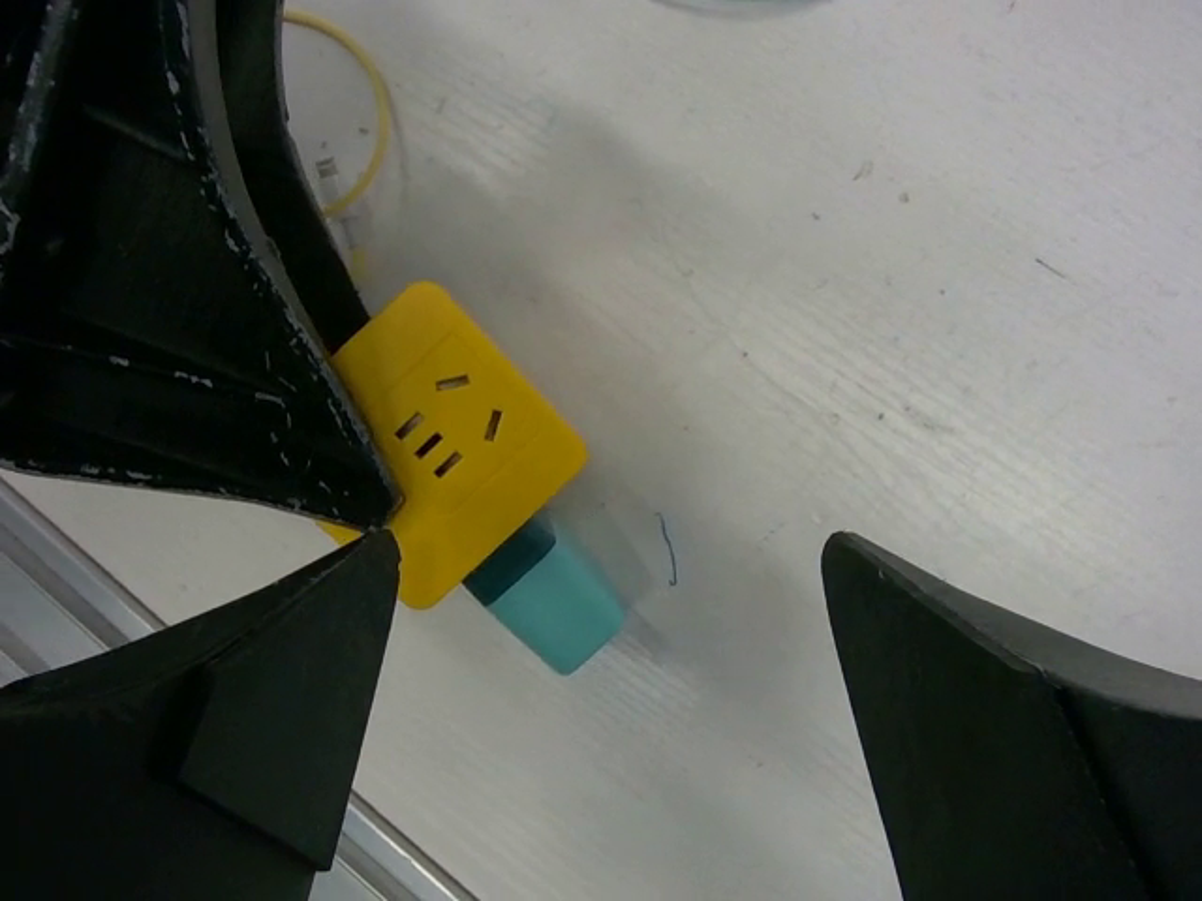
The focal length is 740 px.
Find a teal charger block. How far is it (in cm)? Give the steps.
Location: (560, 609)
Edge pixels: (528, 645), (598, 571)
Size in pixels = sqrt((598 - 528)^2 + (645 - 571)^2) = 102 px
Physical size ≈ 2.7 cm
Depth = focal length * physical size / size in pixels = 740 * 2.7 / 102 = 19.6 cm
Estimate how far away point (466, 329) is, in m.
0.170
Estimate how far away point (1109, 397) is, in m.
0.217
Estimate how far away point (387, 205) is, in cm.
25.6
